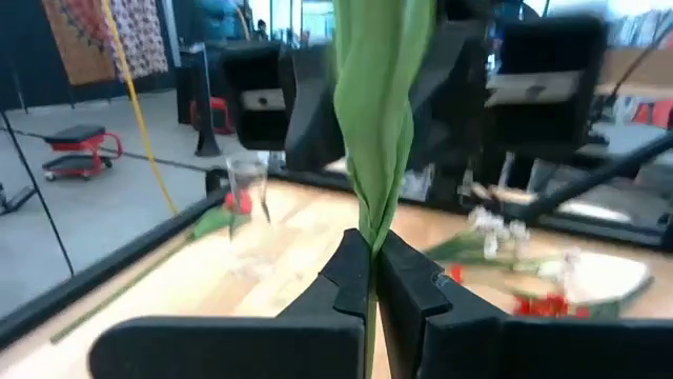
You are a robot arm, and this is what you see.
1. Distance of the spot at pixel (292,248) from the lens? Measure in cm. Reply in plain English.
Somewhere near 48.2 centimetres.
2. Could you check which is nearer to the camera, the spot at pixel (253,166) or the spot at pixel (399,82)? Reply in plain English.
The spot at pixel (399,82), it seems.
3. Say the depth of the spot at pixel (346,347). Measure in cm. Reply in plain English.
3.5 centimetres, roughly.
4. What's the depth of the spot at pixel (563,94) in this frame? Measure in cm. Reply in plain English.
I'd say 15.1 centimetres.
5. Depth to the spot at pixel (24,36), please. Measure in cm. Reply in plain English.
Roughly 351.8 centimetres.
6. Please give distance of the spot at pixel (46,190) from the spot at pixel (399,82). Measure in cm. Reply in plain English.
329.9 centimetres or so.
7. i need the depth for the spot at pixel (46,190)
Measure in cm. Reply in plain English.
Maybe 253.5 centimetres.
